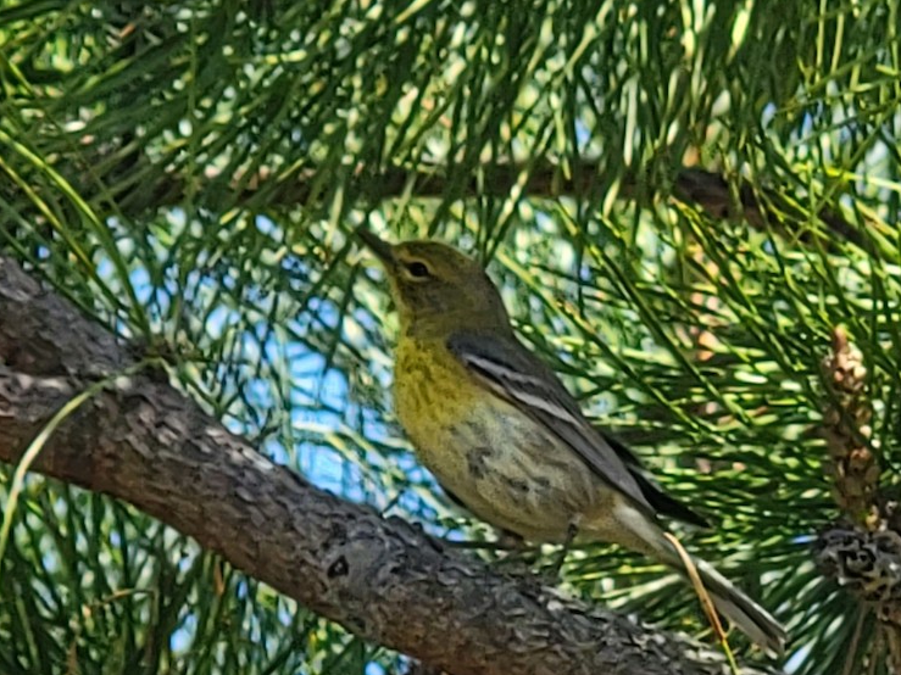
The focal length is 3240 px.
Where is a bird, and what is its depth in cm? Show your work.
Pixel: (523, 427)
Edge pixels: (356, 230), (769, 652)
Apparent size = sqrt((769 - 356)^2 + (652 - 230)^2) = 590 px
Actual size ≈ 13.0 cm
Distance = focal length * actual size / apparent size = 3240 * 13.0 / 590 = 71.4 cm
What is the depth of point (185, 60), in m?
0.573
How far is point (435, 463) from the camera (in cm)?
70.8
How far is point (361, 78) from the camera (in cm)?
57.5
